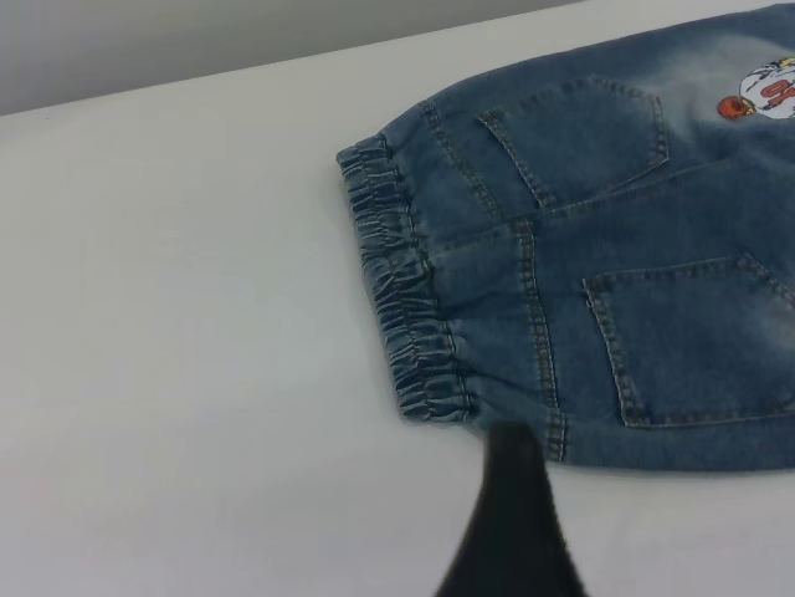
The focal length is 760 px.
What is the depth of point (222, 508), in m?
0.467
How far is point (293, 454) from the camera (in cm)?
48.4
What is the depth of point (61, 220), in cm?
62.1
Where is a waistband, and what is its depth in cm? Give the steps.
Pixel: (404, 299)
Opposite edges: (370, 292), (432, 274)
Apparent span = √((432 - 370)² + (292 - 274)²) = 65 px
Actual span ≈ 4.5 cm
Depth = focal length · actual span / apparent span = 760 · 4.5 / 65 = 52.6 cm
